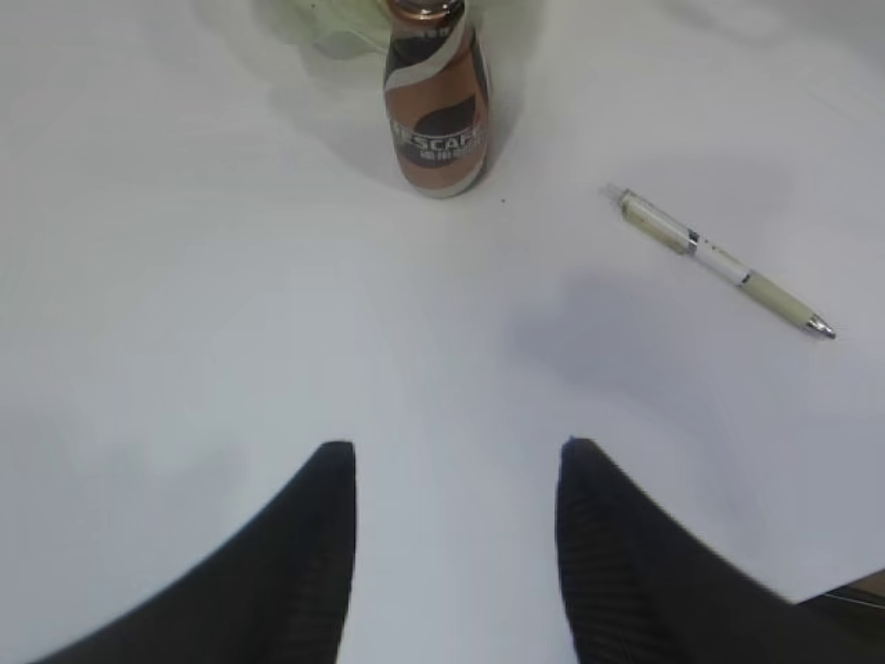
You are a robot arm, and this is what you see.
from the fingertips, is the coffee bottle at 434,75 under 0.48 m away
yes
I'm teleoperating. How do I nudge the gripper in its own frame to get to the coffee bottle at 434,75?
left by 0.008 m / up by 0.061 m / forward by 0.235 m
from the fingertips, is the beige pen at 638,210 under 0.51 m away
yes
